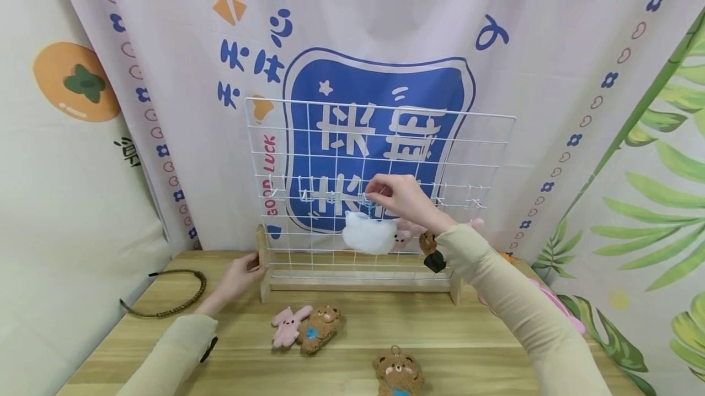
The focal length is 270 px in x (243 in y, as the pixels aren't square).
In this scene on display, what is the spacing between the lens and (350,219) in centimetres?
49.9

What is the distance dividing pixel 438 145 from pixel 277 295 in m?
0.536

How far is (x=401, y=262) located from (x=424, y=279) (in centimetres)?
7.2

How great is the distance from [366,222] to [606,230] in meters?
0.530

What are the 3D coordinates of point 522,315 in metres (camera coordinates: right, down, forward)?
(0.202, 0.155, 0.308)

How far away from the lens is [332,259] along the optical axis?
0.614 metres

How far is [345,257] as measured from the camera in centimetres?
62.5

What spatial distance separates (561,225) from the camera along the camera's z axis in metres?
0.690

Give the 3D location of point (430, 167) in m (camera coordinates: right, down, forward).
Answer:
(0.187, -0.082, 0.628)

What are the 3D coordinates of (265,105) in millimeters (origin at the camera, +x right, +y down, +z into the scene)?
(-170, -203, 528)

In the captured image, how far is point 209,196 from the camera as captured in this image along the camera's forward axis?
2.183 ft

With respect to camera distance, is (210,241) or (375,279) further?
(210,241)

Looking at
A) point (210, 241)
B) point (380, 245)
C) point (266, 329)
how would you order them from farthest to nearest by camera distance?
1. point (210, 241)
2. point (266, 329)
3. point (380, 245)

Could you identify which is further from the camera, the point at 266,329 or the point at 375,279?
the point at 375,279

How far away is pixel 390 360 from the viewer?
1.536ft

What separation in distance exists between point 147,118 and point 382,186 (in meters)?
0.539

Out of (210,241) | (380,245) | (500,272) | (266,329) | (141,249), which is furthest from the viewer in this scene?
(210,241)

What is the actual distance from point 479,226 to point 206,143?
610mm

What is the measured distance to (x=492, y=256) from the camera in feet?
1.138

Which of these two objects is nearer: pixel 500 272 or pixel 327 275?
pixel 500 272

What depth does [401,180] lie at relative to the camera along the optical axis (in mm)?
411

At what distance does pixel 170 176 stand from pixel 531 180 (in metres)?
0.898

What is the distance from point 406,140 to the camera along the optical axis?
0.558 metres
